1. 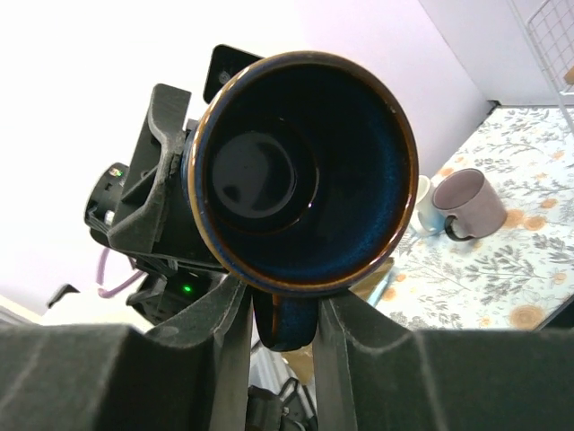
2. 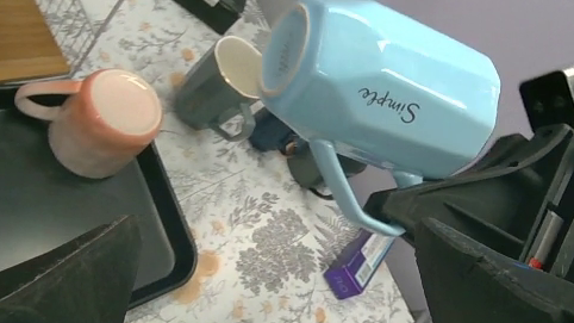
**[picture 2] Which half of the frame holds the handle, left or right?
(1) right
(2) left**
2

